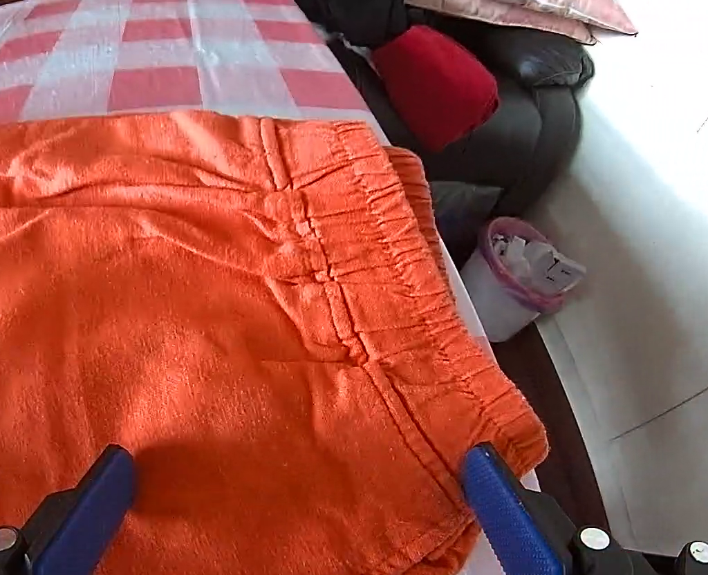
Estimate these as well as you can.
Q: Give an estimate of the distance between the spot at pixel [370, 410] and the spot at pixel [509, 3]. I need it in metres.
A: 0.866
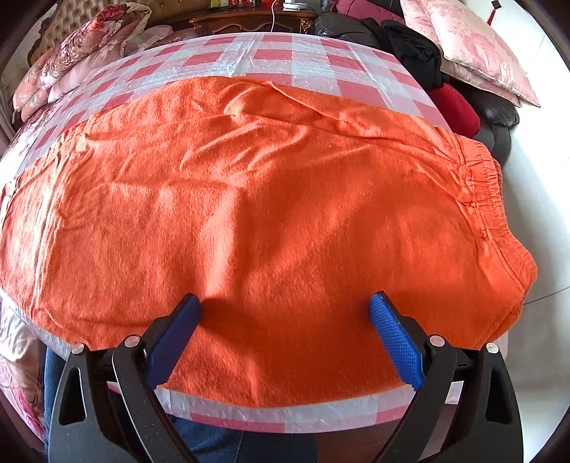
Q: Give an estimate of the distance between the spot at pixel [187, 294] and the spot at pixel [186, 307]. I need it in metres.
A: 0.009
